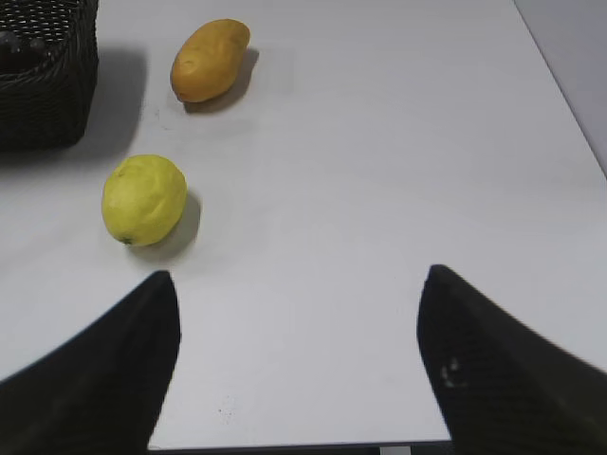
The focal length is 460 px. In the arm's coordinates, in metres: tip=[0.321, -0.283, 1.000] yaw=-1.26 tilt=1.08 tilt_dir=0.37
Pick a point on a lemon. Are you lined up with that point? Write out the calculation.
Lemon: pixel (145, 200)
Spot straight below the gripper: below the picture
Error right in the picture: about -0.140 m
Error up in the picture: about 0.185 m
Picture right, in the arm's axes = (cos(yaw), sin(yaw)) = (cos(-1.26), sin(-1.26)) = (0.306, -0.952)
Picture up, in the arm's axes = (-sin(yaw), cos(yaw)) = (0.952, 0.306)
Move = error right * picture right + error up * picture up = -0.140 * (0.306, -0.952) + 0.185 * (0.952, 0.306) = (0.133, 0.190) m
Goal = tip + move = (0.321, -0.283) + (0.133, 0.190) = (0.454, -0.093) m
Distance to move = sqrt(0.133^2 + 0.190^2) = 0.232 m
Lined up (within 0.02 m)? 0.232 >= 0.02, so no
